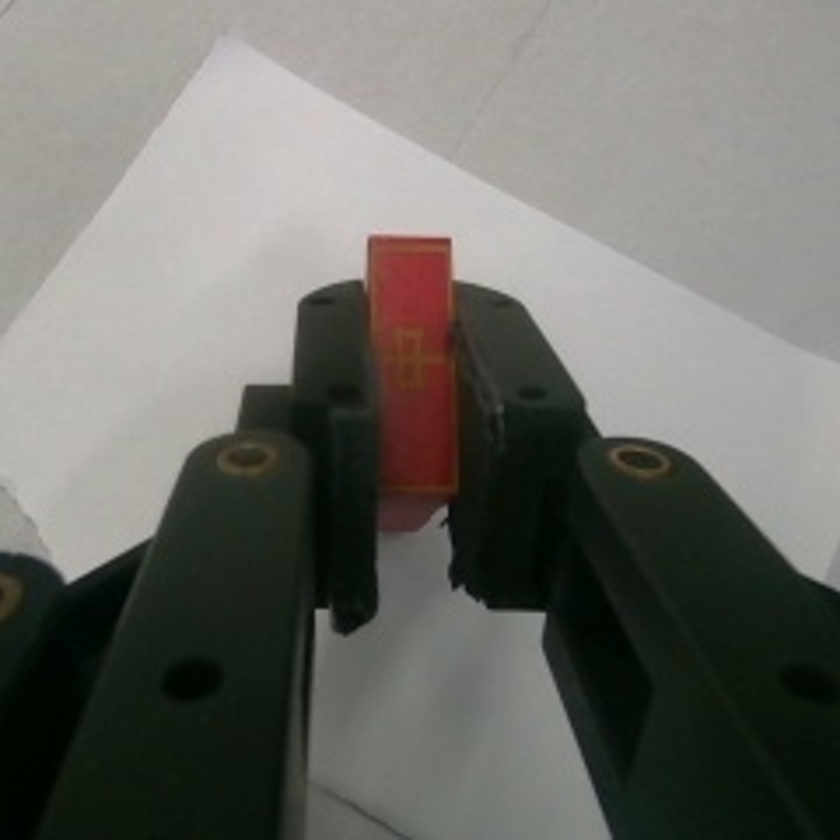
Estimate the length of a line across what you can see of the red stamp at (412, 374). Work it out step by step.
Physical span ≈ 4.2 cm
Opposite edges: (408, 235), (418, 518)
Apparent span = sqrt((418 - 408)^2 + (518 - 235)^2) = 283 px
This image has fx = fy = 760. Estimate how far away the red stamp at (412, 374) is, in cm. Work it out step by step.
Distance from the camera = focal length * physical span / apparent span = 760 * 4.2 / 283 = 11.3 cm
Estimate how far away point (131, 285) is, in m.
0.14
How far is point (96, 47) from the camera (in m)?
0.15
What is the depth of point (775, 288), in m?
0.15
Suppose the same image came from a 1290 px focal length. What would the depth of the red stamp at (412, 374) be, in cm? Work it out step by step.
Distance from the camera = focal length * physical span / apparent span = 1290 * 4.2 / 283 = 19.1 cm
